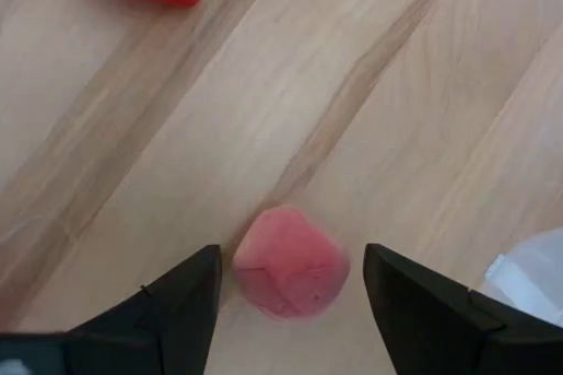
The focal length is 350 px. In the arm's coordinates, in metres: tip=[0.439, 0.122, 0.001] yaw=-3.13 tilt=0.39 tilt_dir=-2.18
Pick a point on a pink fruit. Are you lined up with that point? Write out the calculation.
Pink fruit: at (291, 264)
Where the gripper would land: (290, 258)
Gap right in the image ≈ 0.000 m
Gap up in the image ≈ -0.001 m
Image right, in the arm's axes = (cos(yaw), sin(yaw)) = (cos(-3.13), sin(-3.13)) = (-1.000, -0.012)
Image up, in the arm's axes = (-sin(yaw), cos(yaw)) = (0.012, -1.000)
Move = gap right × image right + gap up × image up = 0.000 × (-1.000, -0.012) + (-0.001) × (0.012, -1.000) = (0.000, 0.001) m
New position = tip + move = (0.439, 0.122) + (0.000, 0.001) = (0.439, 0.123) m
Length of the move = √(0.000² + 0.001²) = 0.001 m
Lined up (within 0.02 m)? 0.001 < 0.02, so yes
